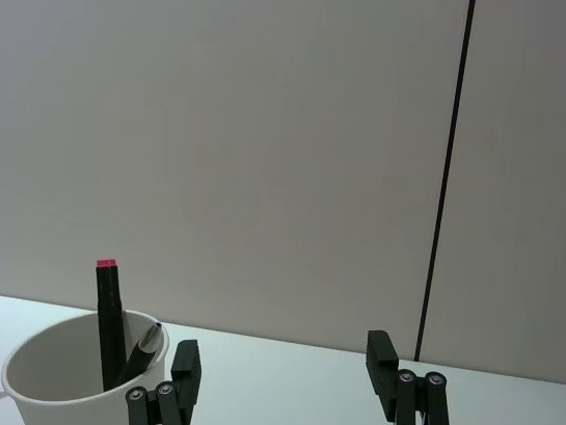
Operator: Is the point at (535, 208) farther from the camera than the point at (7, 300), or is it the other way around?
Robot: the point at (7, 300)
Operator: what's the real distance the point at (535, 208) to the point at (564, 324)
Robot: roughly 116 mm
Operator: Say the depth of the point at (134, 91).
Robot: roughly 384 mm
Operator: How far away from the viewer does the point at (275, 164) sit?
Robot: roughly 376 mm
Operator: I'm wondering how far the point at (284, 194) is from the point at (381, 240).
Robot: roughly 99 mm
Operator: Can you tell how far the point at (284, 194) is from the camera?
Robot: roughly 384 mm
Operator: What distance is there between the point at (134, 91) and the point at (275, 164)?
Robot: roughly 151 mm
